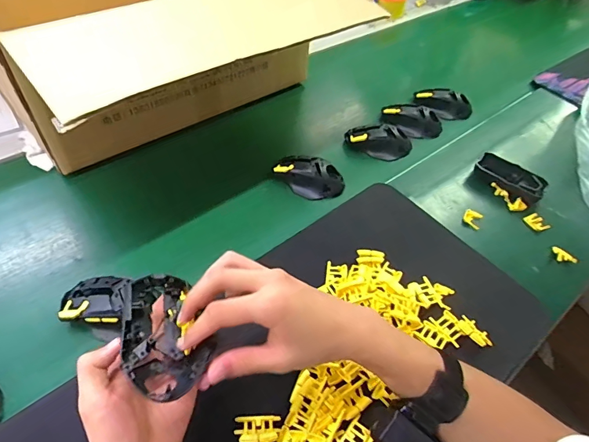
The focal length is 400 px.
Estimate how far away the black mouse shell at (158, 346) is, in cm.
35.1
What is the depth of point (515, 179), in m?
0.64
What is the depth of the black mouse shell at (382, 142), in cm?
70.1
